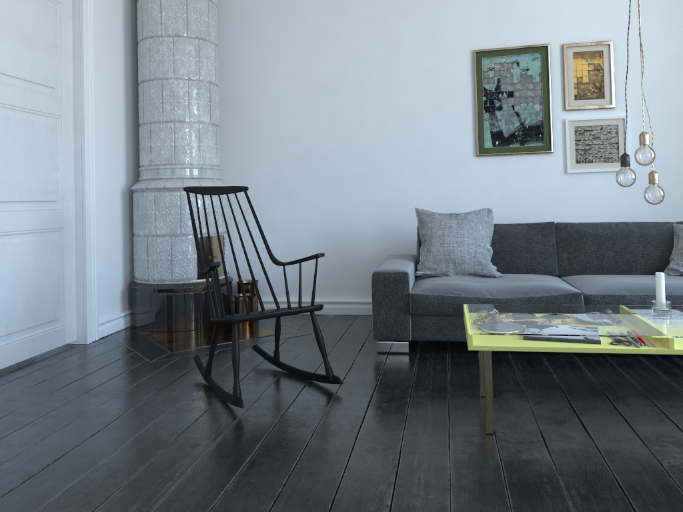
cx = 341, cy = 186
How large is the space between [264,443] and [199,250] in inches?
44.8

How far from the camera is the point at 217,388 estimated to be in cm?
277

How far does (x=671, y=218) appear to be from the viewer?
424 centimetres

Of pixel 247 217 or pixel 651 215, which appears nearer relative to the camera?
pixel 651 215

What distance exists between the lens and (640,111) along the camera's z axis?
14.1ft

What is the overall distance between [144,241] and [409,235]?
6.49ft

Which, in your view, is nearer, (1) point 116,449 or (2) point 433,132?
(1) point 116,449

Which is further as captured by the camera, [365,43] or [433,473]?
[365,43]

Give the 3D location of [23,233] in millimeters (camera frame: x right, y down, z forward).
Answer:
(-1850, 274, 3418)

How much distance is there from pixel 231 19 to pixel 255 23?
8.3 inches

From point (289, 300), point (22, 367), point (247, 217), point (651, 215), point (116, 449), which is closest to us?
point (116, 449)

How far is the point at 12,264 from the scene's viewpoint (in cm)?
332

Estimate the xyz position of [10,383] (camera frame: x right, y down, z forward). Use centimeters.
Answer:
(-171, 102, 304)

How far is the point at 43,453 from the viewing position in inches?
85.2

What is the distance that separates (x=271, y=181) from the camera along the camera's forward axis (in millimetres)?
4771

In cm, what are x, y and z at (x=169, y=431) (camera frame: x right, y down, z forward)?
(-69, 98, 235)

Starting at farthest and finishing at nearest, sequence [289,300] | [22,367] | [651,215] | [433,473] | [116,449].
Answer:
[651,215]
[22,367]
[289,300]
[116,449]
[433,473]

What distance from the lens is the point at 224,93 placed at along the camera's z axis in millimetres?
4857

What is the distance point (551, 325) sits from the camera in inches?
363

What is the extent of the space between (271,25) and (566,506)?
13.2 ft

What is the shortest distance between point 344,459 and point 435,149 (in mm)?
2874

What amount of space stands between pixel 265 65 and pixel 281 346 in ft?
7.55

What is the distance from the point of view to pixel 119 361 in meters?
3.42
